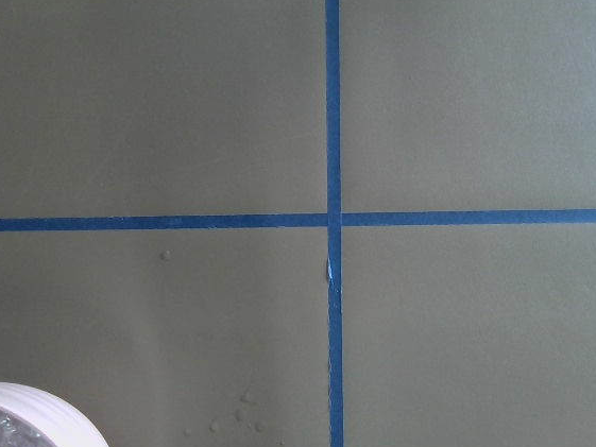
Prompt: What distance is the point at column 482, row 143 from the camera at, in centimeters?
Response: roughly 36 cm

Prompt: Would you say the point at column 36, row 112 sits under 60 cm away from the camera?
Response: yes

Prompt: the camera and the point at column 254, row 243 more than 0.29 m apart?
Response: yes

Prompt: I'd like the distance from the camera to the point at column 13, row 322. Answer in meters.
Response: roughly 0.39 m

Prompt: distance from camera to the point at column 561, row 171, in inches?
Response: roughly 14 in

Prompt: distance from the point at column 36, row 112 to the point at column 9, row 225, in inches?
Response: roughly 4 in

